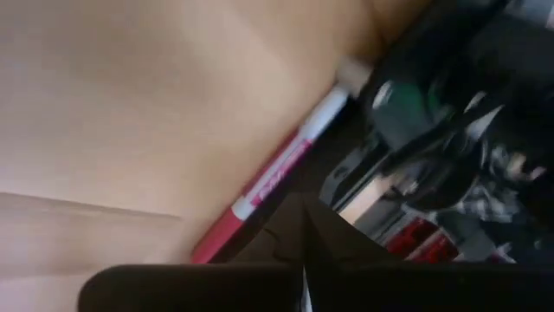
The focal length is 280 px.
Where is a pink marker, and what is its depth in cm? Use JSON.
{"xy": [226, 226], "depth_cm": 16.7}
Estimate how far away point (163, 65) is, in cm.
9.0
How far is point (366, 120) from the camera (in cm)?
14.6
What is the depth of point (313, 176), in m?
0.161
